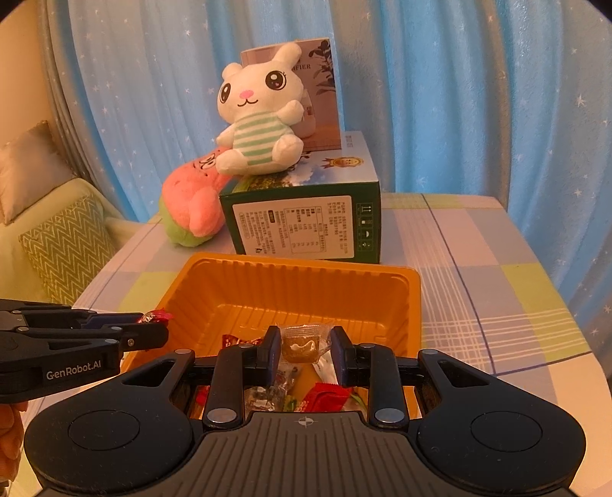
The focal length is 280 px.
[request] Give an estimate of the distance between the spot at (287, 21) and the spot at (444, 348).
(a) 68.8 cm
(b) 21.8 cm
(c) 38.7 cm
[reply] (a) 68.8 cm
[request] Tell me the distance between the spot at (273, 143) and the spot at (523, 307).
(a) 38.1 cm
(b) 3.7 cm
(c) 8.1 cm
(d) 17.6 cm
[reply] (a) 38.1 cm
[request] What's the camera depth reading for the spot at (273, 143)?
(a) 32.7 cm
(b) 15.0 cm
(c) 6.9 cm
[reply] (a) 32.7 cm
